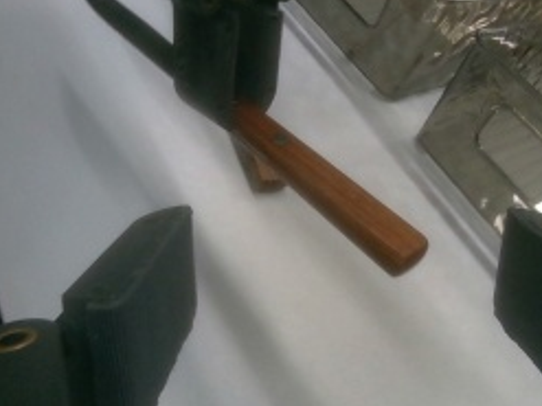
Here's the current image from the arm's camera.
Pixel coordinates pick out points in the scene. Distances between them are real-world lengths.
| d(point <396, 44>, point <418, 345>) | 0.181 m |
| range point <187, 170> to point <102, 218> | 0.048 m |
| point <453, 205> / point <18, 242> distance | 0.221 m |
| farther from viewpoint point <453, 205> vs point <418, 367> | point <453, 205> |
